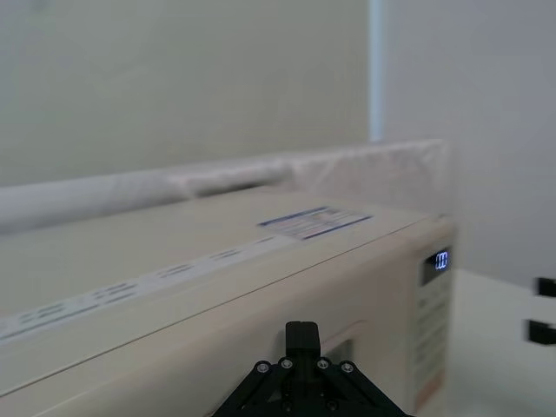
The estimated depth of pixel (539, 14) from the camera is sixty-six centimetres.
The distance from the camera to pixel (67, 343) is sixteen centimetres.
In camera coordinates, pixel (152, 291) has a depth of nineteen centimetres.
Of pixel (274, 248) and pixel (156, 44), the one nearer the lens is pixel (274, 248).
Judging by eye, pixel (181, 317) is seventeen centimetres from the camera.
The photo places pixel (500, 213) at a depth of seventy-nine centimetres.
